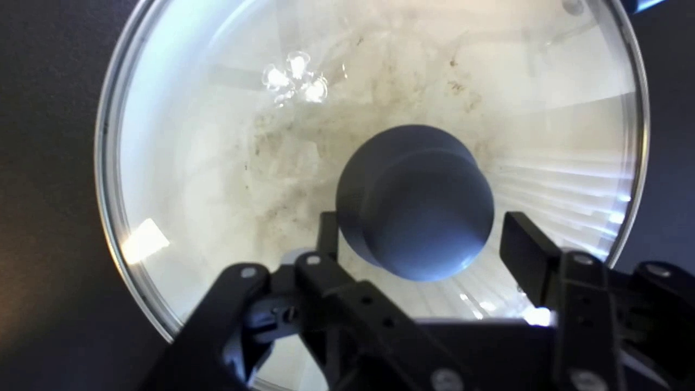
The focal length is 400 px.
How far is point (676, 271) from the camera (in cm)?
11.4
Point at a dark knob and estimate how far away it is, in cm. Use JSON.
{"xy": [426, 214], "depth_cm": 15.0}
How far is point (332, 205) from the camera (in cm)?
26.6
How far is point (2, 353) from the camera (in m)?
0.257
